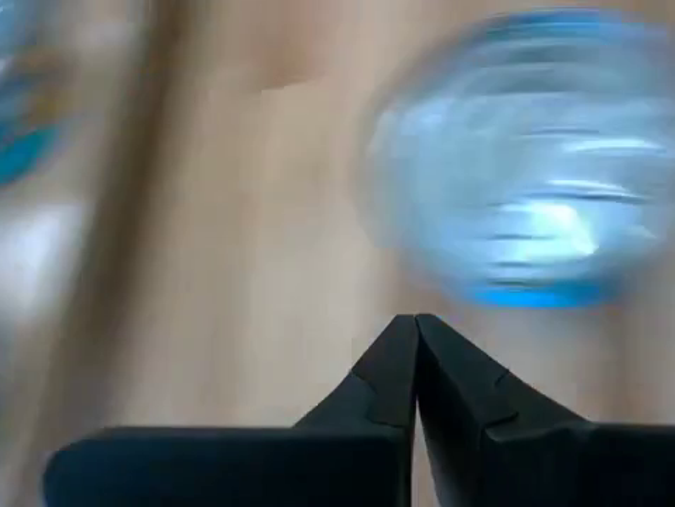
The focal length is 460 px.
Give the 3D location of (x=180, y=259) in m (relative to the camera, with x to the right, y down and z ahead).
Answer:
(-0.075, 0.003, 0.227)

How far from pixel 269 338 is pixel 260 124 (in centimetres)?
10.5

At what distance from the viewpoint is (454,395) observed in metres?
0.069

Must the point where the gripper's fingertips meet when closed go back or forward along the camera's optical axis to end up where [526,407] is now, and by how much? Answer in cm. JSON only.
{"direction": "back", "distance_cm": 4.7}

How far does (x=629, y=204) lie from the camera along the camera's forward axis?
0.427 feet

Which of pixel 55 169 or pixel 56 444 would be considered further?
pixel 55 169

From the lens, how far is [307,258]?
190 mm

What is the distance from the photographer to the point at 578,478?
0.117 feet

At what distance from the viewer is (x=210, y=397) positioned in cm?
19.5

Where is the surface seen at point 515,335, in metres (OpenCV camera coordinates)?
(0.057, 0.026, 0.142)

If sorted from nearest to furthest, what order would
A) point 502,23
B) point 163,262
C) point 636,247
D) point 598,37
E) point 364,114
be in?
1. point 636,247
2. point 598,37
3. point 502,23
4. point 364,114
5. point 163,262

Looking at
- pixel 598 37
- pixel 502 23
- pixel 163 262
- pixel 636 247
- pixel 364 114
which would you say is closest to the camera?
pixel 636 247

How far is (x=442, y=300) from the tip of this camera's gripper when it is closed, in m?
0.052

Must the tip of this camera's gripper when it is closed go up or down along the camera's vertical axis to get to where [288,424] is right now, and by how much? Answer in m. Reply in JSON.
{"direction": "down", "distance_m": 0.044}

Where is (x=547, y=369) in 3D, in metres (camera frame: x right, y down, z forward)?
(0.065, 0.036, 0.134)

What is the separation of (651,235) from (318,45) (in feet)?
0.553

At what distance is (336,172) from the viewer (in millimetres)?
195

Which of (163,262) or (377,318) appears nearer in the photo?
(377,318)

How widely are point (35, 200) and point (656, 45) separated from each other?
0.257m

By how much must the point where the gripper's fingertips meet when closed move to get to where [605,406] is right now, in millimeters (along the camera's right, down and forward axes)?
(57, 24, 16)

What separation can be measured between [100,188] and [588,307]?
7.49 inches

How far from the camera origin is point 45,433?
0.176m

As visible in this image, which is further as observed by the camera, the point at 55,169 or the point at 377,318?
the point at 55,169

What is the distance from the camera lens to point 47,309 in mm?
190

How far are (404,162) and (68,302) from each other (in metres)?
0.142

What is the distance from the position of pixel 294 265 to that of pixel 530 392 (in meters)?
0.136

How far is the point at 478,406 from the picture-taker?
0.204 ft
